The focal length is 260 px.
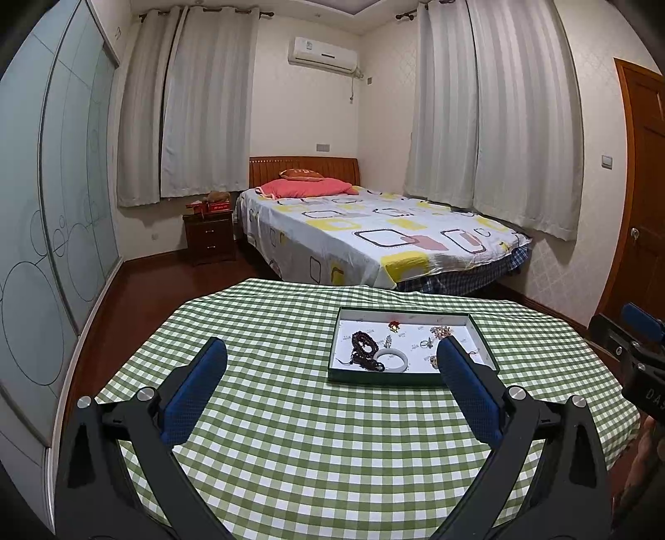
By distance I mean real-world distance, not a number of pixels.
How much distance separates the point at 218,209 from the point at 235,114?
0.985 meters

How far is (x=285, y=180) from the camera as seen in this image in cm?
239.8

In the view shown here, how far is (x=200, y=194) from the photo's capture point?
7.163 ft

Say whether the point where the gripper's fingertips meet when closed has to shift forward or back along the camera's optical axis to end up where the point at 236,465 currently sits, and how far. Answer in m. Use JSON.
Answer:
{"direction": "forward", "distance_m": 0.126}

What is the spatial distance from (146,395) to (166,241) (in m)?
2.721

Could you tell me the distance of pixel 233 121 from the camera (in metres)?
2.080

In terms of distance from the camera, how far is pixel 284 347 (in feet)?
1.694

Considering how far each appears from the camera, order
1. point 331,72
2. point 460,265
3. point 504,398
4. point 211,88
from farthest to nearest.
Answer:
point 331,72
point 211,88
point 460,265
point 504,398

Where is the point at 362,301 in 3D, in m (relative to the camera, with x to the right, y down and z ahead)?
(0.081, 0.092, 0.695)

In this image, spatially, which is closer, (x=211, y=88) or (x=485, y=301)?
(x=485, y=301)

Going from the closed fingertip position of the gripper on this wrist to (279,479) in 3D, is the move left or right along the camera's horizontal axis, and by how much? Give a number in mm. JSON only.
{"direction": "left", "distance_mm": 71}

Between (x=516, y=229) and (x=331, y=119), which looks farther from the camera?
(x=331, y=119)

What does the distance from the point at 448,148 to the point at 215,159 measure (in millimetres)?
2142

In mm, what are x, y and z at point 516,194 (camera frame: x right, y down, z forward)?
(1305, -522, 1423)

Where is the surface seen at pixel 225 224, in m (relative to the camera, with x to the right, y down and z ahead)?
(-0.974, -0.393, 2.168)

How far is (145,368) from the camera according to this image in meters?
0.396

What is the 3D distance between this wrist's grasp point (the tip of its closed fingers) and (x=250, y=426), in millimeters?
314

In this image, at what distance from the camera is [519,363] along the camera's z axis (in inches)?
17.12

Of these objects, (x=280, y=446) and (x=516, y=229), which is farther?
(x=516, y=229)

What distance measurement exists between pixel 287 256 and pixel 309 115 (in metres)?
2.060

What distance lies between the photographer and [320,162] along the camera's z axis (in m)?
2.809

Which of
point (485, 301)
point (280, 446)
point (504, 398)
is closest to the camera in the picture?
point (504, 398)

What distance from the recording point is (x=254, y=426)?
32.8cm

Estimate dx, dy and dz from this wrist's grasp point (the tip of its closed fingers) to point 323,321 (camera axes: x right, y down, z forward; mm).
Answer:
(-24, 93, 479)

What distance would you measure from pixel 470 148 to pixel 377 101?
4.811 ft

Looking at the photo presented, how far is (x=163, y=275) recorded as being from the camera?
1.949m

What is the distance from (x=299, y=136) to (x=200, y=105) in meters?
1.194
